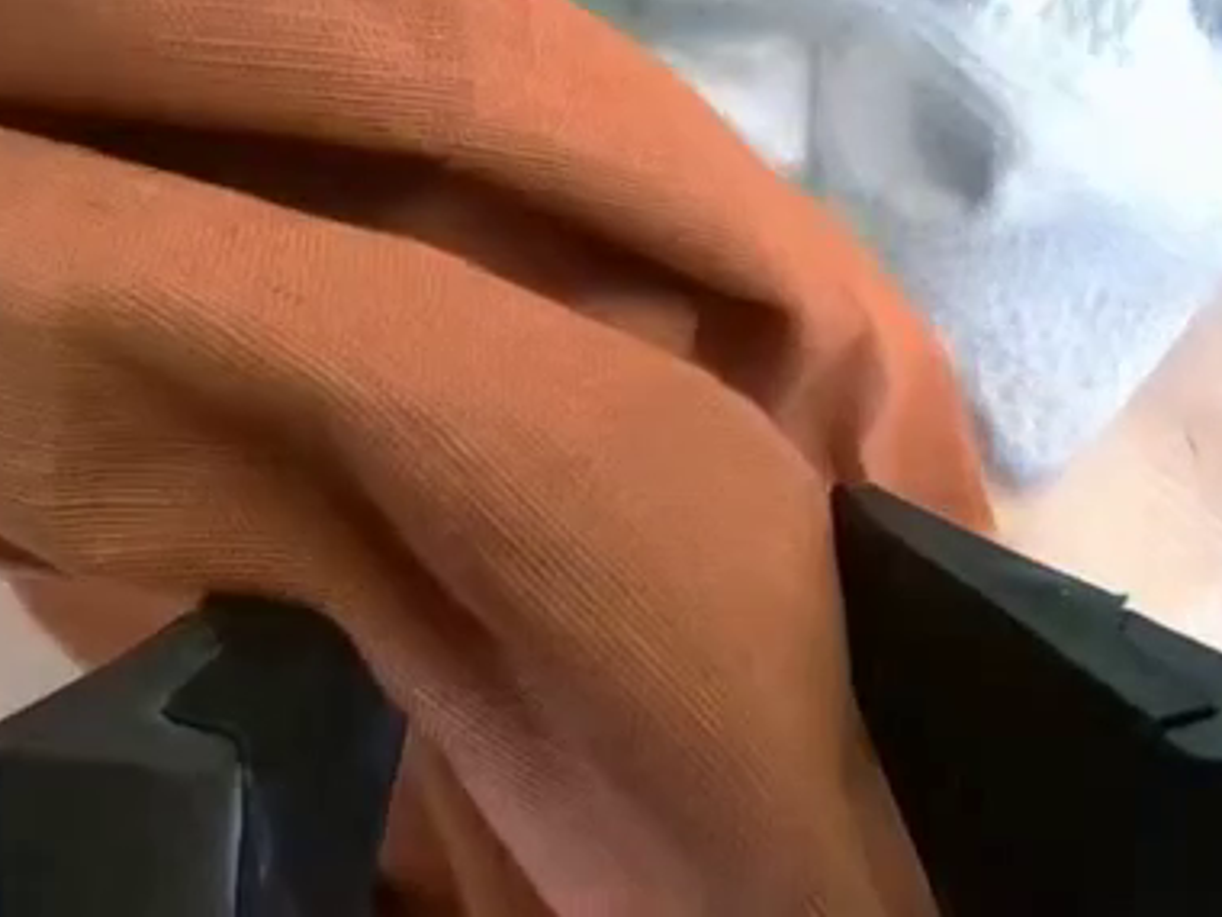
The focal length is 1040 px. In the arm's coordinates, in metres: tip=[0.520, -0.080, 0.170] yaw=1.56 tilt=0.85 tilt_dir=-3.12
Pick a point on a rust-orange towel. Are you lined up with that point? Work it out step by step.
Rust-orange towel: at (583, 567)
Where the gripper would land, going straight down: (628, 524)
Offset right in the image: about -0.005 m
Offset up in the image: about -0.013 m
Image right, in the arm's axes = (cos(yaw), sin(yaw)) = (cos(1.56), sin(1.56)) = (0.011, 1.000)
Image up, in the arm's axes = (-sin(yaw), cos(yaw)) = (-1.000, 0.011)
Move = offset right * image right + offset up * image up = -0.005 * (0.011, 1.000) + (-0.013) * (-1.000, 0.011) = (0.013, -0.005) m
Target = tip + move = (0.520, -0.080) + (0.013, -0.005) = (0.533, -0.085) m
Distance to move = sqrt(0.013^2 + (-0.005)^2) = 0.014 m
Lined up (within 0.02 m)? 0.014 < 0.02, so yes
